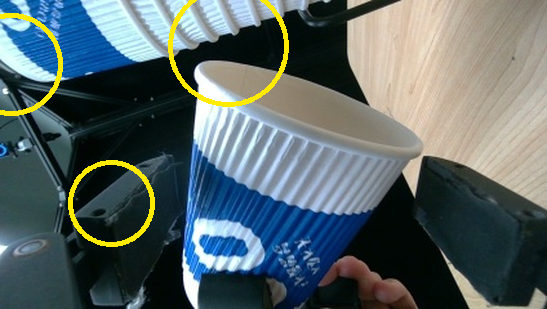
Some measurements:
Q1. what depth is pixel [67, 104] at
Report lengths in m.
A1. 1.515

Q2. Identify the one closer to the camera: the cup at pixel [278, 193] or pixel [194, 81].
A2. cup at pixel [278, 193]

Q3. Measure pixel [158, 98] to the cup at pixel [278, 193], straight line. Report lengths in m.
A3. 1.609

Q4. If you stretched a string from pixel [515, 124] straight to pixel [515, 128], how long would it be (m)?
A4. 0.003

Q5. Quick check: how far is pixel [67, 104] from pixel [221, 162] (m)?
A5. 1.840

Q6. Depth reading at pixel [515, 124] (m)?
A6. 0.202

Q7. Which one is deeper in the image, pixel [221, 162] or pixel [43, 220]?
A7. pixel [43, 220]

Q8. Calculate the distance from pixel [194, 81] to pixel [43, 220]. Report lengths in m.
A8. 1.047

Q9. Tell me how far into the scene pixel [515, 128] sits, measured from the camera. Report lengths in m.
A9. 0.204

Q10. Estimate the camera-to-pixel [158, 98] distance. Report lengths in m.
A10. 1.515

